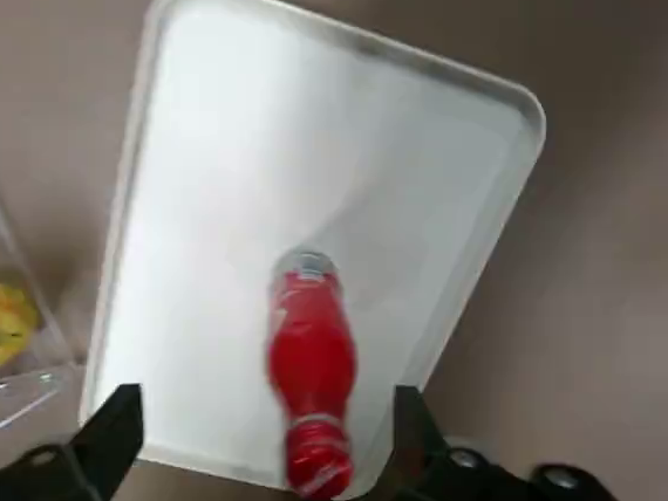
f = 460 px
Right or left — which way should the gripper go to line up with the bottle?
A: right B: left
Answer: A
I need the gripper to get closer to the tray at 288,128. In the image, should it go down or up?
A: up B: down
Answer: A
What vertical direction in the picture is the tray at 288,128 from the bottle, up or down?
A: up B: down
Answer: A
